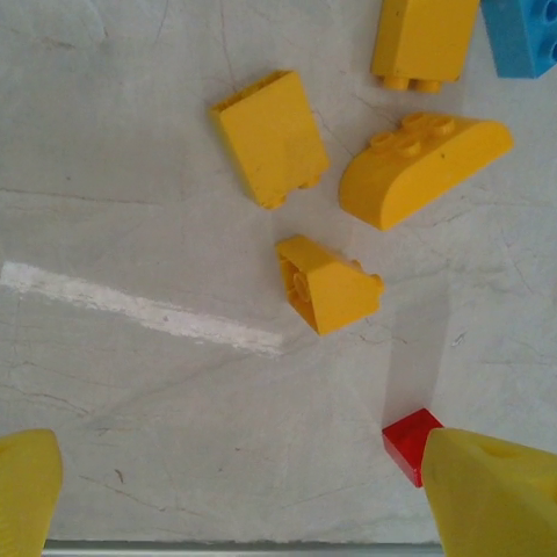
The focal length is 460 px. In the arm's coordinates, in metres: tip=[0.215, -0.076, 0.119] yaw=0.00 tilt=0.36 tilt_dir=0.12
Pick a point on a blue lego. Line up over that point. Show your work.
Blue lego: pixel (545, 33)
Where the gripper would land: (147, 269)
Gap right in the image: about 0.156 m
Gap up in the image: about 0.087 m
Image right, in the arm's axes = (cos(yaw), sin(yaw)) = (cos(0.00), sin(0.00)) = (1.000, 0.000)
Image up, in the arm's axes = (-sin(yaw), cos(yaw)) = (0.000, 1.000)
Move = gap right * image right + gap up * image up = 0.156 * (1.000, 0.000) + 0.087 * (0.000, 1.000) = (0.156, 0.087) m
New position = tip + move = (0.215, -0.076) + (0.156, 0.087) = (0.371, 0.011) m
Distance to move = sqrt(0.156^2 + 0.087^2) = 0.179 m
Lined up before the move (within 0.02 m)? 0.179 >= 0.02, so no
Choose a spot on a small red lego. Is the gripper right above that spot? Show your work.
Small red lego: pixel (410, 441)
Where the gripper would land: (147, 269)
Gap right in the image: about 0.139 m
Gap up in the image: about -0.122 m
Image right, in the arm's axes = (cos(yaw), sin(yaw)) = (cos(0.00), sin(0.00)) = (1.000, 0.000)
Image up, in the arm's axes = (-sin(yaw), cos(yaw)) = (0.000, 1.000)
Move = gap right * image right + gap up * image up = 0.139 * (1.000, 0.000) + (-0.122) * (0.000, 1.000) = (0.139, -0.122) m
New position = tip + move = (0.215, -0.076) + (0.139, -0.122) = (0.354, -0.198) m
Distance to move = sqrt(0.139^2 + (-0.122)^2) = 0.185 m
Lined up (within 0.02 m)? 0.185 >= 0.02, so no
